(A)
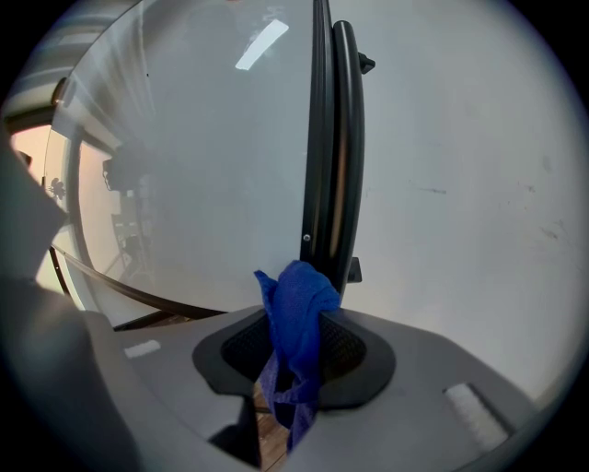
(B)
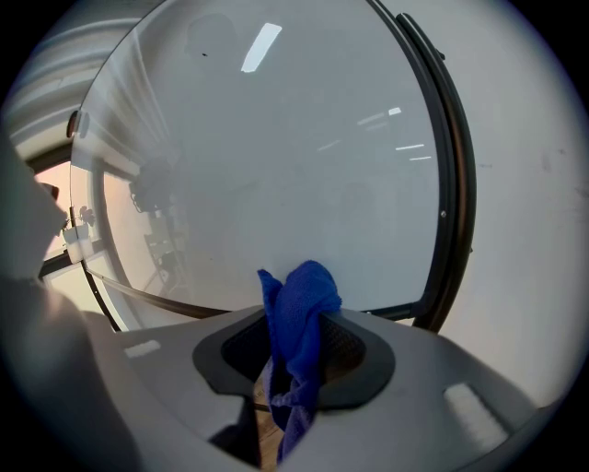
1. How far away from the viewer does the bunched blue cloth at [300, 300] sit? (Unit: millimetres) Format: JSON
{"result_mm": 80}
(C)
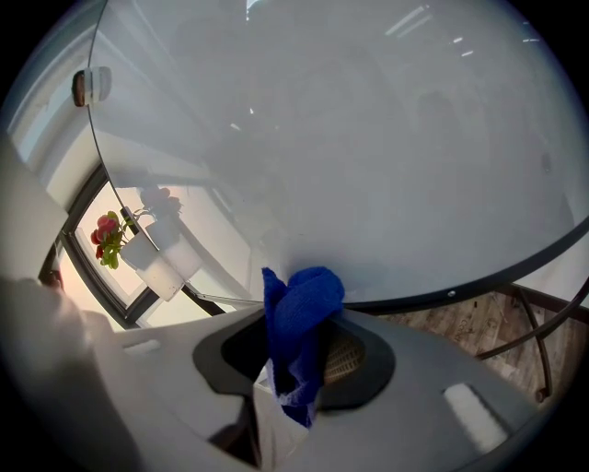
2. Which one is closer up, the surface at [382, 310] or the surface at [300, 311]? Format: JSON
{"result": "surface at [300, 311]"}
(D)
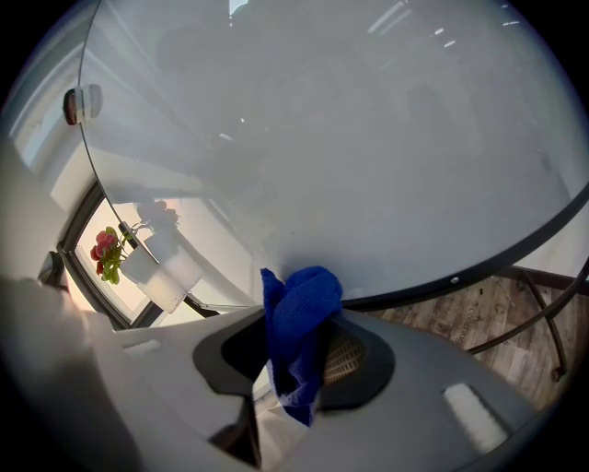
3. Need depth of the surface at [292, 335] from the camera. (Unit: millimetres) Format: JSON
{"result_mm": 75}
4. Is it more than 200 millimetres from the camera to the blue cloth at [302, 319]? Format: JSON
{"result": false}
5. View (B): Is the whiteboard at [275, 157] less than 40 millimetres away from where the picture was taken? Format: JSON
{"result": false}
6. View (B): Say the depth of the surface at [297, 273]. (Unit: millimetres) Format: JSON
{"result_mm": 103}
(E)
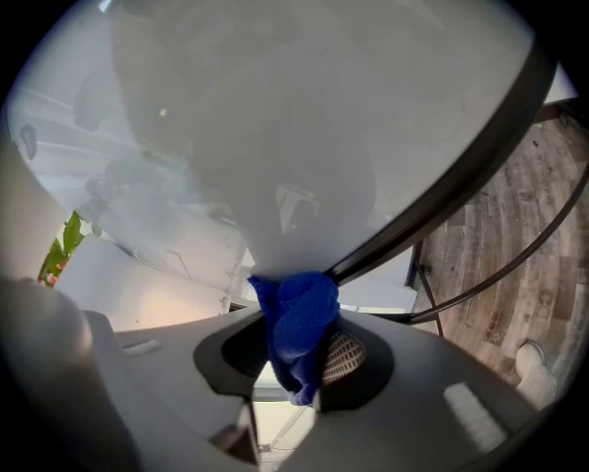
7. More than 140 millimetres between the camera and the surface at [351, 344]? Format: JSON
{"result": false}
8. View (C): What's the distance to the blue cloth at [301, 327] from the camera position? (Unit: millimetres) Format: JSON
{"result_mm": 75}
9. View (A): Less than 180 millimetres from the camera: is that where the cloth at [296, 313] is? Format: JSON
{"result": true}
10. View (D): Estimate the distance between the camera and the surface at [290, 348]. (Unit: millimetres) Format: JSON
{"result_mm": 78}
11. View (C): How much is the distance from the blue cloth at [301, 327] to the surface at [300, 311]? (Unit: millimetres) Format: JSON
{"result_mm": 11}
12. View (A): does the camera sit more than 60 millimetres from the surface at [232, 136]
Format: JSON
{"result": true}
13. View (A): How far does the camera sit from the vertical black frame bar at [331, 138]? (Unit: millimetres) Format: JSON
{"result_mm": 87}
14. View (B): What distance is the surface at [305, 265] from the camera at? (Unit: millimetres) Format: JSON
{"result_mm": 99}
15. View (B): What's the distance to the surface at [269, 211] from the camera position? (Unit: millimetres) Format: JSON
{"result_mm": 94}
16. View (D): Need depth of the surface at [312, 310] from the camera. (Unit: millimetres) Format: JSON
{"result_mm": 79}
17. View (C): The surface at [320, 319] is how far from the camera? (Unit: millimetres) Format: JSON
{"result_mm": 79}
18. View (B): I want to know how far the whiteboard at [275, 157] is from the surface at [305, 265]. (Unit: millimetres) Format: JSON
{"result_mm": 77}
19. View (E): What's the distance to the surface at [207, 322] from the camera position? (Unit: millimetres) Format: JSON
{"result_mm": 63}
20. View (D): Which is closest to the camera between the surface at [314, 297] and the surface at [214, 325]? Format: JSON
{"result": "surface at [214, 325]"}
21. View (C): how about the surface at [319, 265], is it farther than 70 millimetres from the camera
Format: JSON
{"result": true}
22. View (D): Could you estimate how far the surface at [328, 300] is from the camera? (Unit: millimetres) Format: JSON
{"result_mm": 84}
